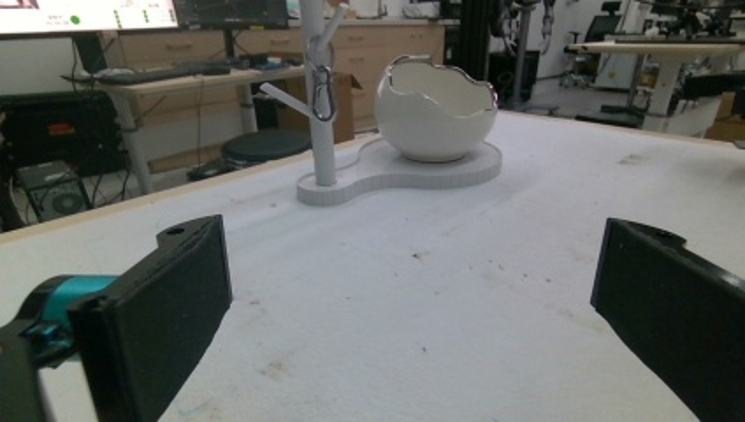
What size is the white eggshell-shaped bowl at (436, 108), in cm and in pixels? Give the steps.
Actual size ≈ 12.4 cm
Edges: (377, 95), (489, 131)
Size in pixels = √((489 − 377)² + (131 − 95)²) = 118 px
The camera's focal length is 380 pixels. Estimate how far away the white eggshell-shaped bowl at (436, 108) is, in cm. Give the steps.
Depth = focal length × actual size / size in pixels = 380 × 12.4 / 118 = 39.9 cm
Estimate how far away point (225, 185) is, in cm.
41.0
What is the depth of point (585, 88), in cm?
471.7
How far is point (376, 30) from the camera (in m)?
2.79
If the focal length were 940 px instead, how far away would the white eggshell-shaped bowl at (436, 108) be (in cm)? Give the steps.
Depth = focal length × actual size / size in pixels = 940 × 12.4 / 118 = 98.8 cm
